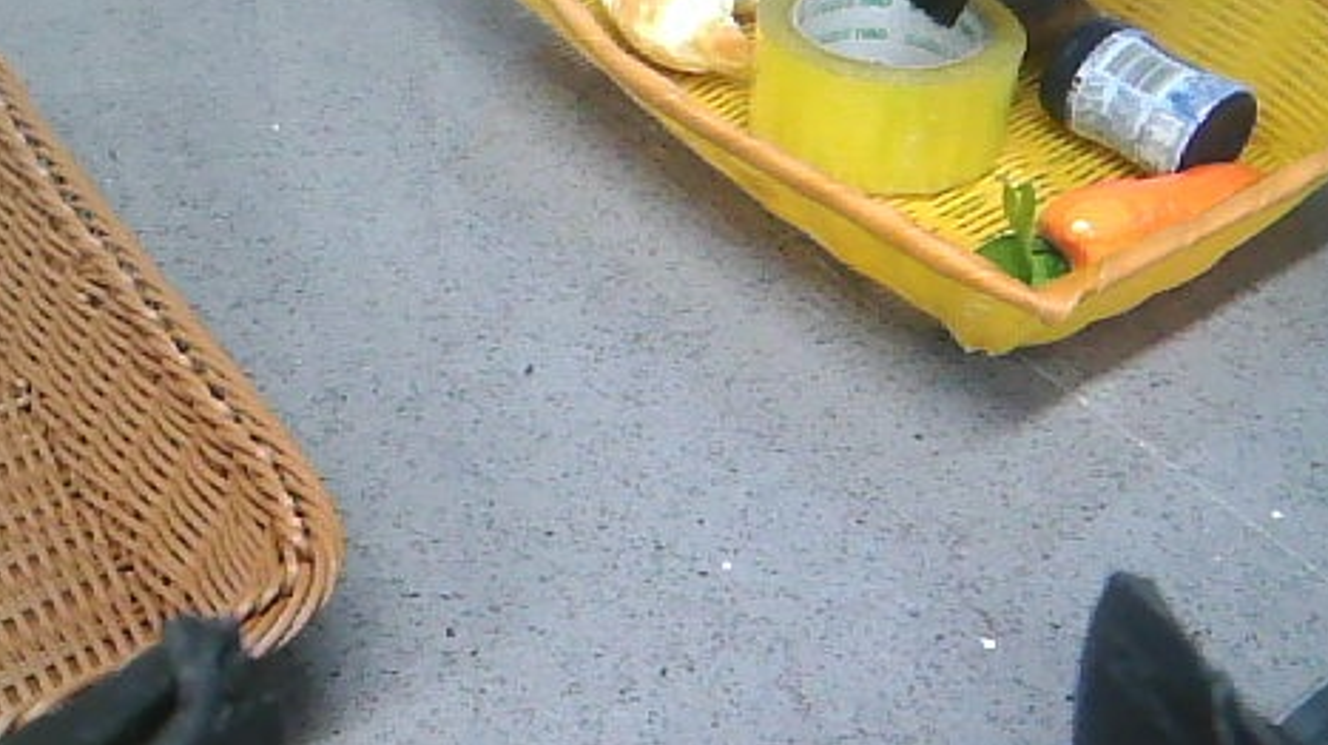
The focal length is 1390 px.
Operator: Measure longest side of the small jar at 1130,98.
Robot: ~3.3 inches
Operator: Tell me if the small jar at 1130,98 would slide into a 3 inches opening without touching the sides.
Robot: Yes
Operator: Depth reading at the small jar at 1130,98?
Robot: ~22.5 inches
